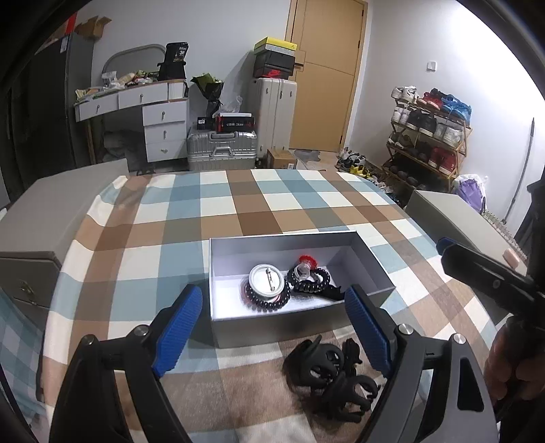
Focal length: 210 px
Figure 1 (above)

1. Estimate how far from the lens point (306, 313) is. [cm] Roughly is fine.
17 centimetres
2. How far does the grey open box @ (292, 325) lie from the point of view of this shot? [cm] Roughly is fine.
18 centimetres
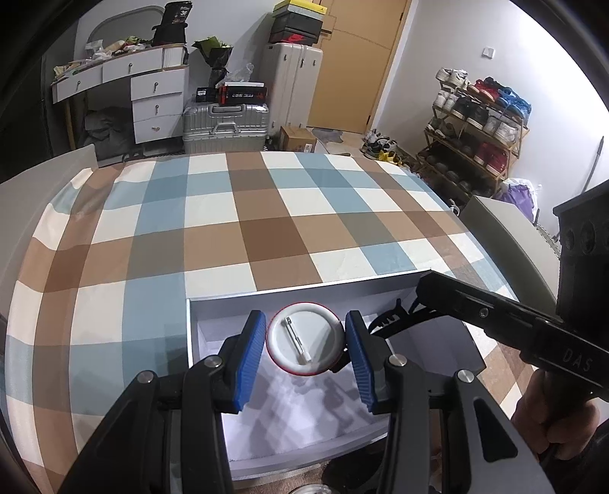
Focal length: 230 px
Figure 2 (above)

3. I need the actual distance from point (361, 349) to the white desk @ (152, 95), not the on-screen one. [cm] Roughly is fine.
158 centimetres
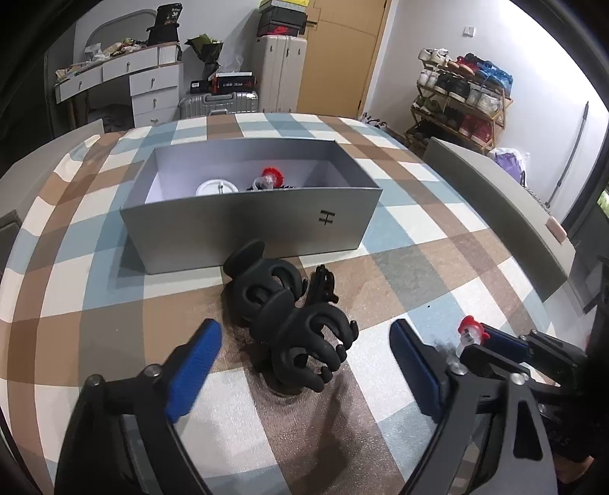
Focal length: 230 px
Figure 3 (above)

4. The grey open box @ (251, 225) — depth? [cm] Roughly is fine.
15 centimetres
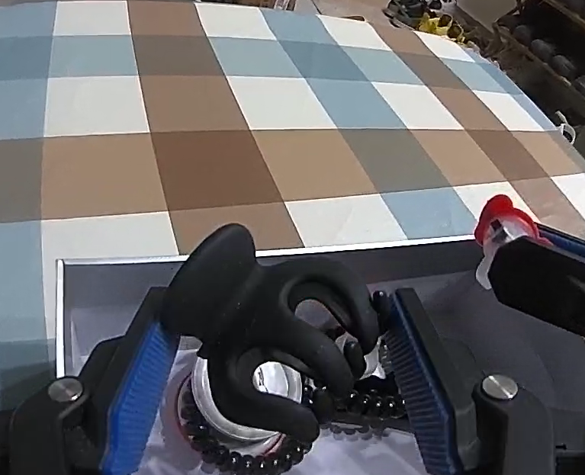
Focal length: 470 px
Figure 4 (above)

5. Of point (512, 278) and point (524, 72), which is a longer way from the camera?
point (524, 72)
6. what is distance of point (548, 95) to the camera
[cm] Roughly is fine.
141 centimetres
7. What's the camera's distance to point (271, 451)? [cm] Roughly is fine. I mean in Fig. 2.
12 centimetres
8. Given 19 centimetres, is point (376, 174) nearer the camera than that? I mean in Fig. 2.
no
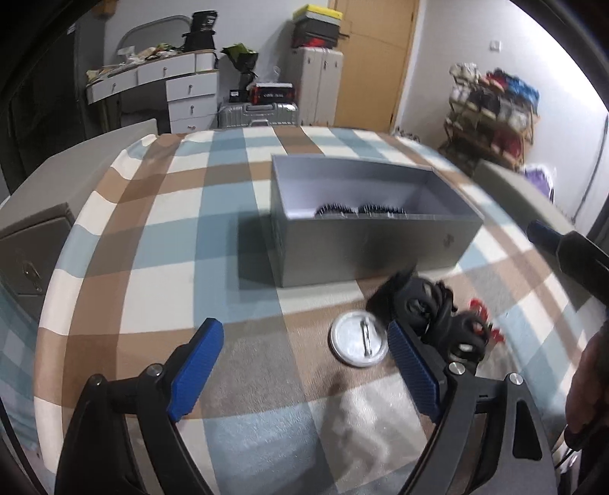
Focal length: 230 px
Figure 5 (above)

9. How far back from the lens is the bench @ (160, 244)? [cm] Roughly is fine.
19 centimetres
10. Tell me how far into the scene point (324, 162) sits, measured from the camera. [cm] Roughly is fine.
20 centimetres
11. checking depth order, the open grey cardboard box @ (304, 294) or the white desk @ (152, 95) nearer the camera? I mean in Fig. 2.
the open grey cardboard box
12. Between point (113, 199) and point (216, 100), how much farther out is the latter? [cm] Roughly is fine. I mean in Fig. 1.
116 centimetres
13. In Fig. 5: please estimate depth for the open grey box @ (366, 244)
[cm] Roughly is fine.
16 centimetres
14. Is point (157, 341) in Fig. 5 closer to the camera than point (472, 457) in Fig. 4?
no
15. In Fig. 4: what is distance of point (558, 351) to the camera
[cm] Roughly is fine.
17 centimetres
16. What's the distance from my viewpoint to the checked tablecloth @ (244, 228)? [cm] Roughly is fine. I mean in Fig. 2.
25 centimetres
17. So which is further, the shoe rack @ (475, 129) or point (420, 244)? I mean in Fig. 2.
the shoe rack @ (475, 129)
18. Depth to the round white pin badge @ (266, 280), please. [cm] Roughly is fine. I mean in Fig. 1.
24 centimetres
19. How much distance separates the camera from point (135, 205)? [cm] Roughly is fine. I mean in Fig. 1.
35 centimetres
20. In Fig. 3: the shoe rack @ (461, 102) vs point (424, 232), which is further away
the shoe rack @ (461, 102)
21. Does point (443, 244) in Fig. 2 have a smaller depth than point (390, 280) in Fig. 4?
no
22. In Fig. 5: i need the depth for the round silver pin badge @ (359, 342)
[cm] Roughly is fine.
15 centimetres
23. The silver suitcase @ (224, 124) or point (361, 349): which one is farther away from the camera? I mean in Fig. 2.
the silver suitcase @ (224, 124)
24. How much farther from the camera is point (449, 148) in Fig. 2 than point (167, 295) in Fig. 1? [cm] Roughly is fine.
97 centimetres
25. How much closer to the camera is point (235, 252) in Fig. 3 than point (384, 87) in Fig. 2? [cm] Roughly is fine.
163 centimetres
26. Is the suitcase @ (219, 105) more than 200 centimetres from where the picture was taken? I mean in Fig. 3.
no
